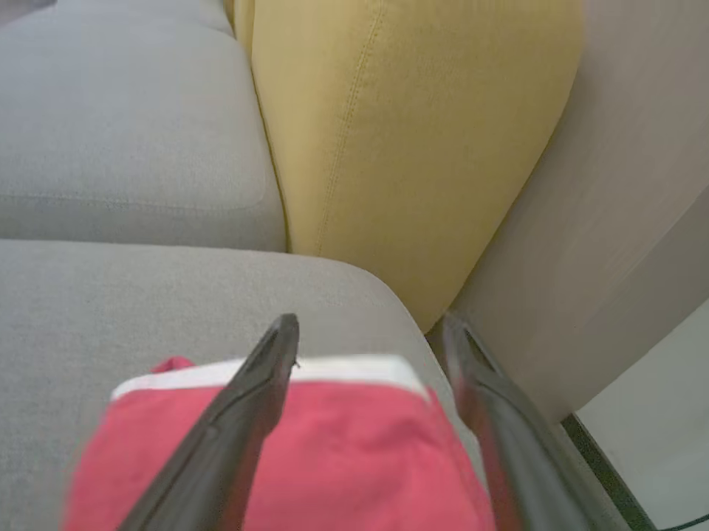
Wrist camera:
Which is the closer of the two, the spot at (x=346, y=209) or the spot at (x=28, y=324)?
spot at (x=28, y=324)
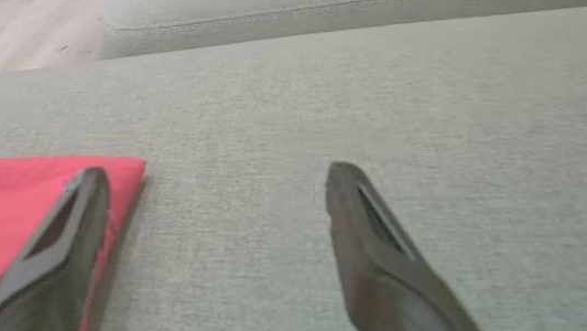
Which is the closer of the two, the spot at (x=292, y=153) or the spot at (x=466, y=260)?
spot at (x=466, y=260)
